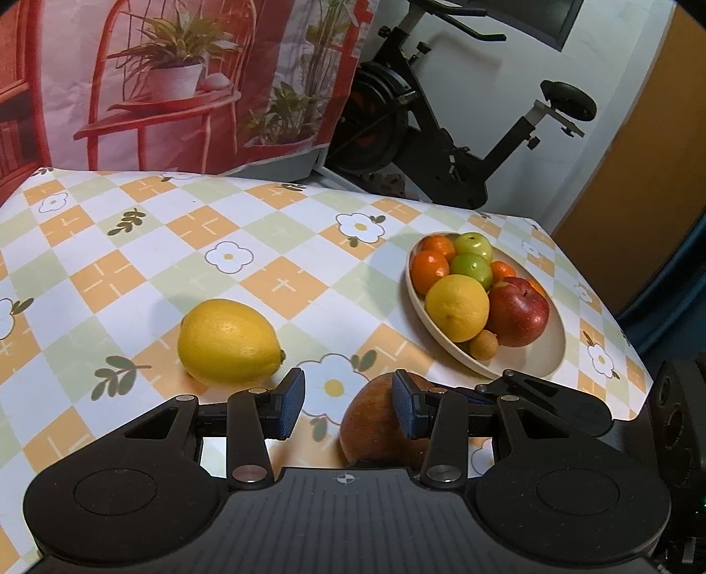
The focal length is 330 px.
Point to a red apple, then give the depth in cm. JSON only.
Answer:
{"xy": [520, 311], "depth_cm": 25.9}

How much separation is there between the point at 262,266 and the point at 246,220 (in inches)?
2.80

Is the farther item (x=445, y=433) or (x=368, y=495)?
(x=445, y=433)

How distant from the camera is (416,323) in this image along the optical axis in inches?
11.56

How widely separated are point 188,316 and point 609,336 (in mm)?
537

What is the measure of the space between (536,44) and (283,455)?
1547 mm

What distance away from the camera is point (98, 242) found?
247 millimetres

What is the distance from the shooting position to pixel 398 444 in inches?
5.62

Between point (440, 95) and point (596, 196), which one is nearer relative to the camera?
point (596, 196)

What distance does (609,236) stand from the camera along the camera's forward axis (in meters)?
0.664

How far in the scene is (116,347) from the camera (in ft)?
0.632

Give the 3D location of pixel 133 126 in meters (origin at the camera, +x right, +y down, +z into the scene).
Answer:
(-0.471, -0.381, 0.546)

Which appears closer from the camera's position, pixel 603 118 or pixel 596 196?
pixel 596 196

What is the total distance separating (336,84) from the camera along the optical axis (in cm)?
100.5

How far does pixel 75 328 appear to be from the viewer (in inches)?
7.39

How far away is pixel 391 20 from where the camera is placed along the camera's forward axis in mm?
952

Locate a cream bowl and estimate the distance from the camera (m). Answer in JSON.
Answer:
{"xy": [546, 357], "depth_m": 0.290}

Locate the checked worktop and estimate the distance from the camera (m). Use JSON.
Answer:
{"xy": [132, 247], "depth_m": 0.257}

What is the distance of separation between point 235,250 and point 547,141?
138.4 centimetres

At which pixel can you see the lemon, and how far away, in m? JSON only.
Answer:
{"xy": [229, 341], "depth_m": 0.175}

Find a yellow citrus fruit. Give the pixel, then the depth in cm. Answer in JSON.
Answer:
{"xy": [457, 307], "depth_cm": 24.7}

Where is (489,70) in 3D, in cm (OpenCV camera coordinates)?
(59.9, -95.8, 105.3)
